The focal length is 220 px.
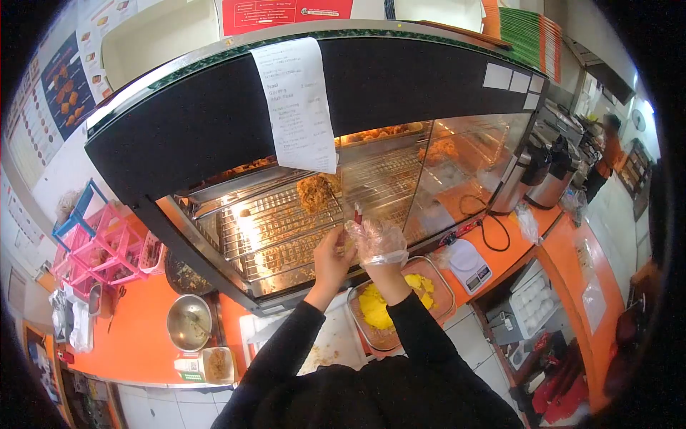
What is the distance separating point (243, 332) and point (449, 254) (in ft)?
2.302

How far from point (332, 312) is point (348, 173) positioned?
1.589ft

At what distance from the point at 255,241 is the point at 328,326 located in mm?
334

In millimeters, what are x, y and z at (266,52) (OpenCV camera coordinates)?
(-51, -130, 137)

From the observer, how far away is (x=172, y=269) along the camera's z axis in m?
0.677

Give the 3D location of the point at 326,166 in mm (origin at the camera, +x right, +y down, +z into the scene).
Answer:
(-3, -45, 211)

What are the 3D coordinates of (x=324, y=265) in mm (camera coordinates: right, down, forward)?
(-9, 96, 402)

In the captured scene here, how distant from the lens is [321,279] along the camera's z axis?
40.4 centimetres

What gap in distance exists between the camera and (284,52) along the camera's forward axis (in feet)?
0.458

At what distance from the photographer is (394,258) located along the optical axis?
1.142ft

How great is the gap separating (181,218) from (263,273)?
1.042ft

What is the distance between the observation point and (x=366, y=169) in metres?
0.806

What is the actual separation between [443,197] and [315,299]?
0.671 meters

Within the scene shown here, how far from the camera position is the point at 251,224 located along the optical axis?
66.3cm

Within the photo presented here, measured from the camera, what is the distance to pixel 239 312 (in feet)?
2.202

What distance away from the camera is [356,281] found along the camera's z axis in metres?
0.645

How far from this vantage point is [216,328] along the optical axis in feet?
1.903
